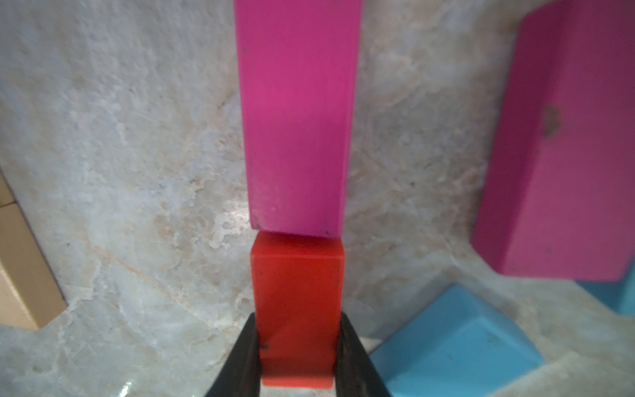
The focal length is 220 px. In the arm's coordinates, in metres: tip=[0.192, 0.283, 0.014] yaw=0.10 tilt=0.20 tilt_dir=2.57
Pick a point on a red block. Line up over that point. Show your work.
Red block: at (297, 302)
Spot straight below the gripper: (305, 325)
Error right in the image ≈ -0.001 m
Error up in the image ≈ 0.024 m
Image right, in the arm's axes = (cos(yaw), sin(yaw)) = (cos(0.10), sin(0.10)) = (0.995, 0.100)
Image up, in the arm's axes = (-sin(yaw), cos(yaw)) = (-0.100, 0.995)
Move = error right · image right + error up · image up = -0.001 · (0.995, 0.100) + 0.024 · (-0.100, 0.995) = (-0.003, 0.024) m
Goal = tip + move = (0.192, 0.283) + (-0.003, 0.024) = (0.189, 0.307) m
Distance to move = √((-0.003)² + 0.024²) = 0.024 m
Lined up before moving (within 0.02 m)? 0.024 ≥ 0.02, so no
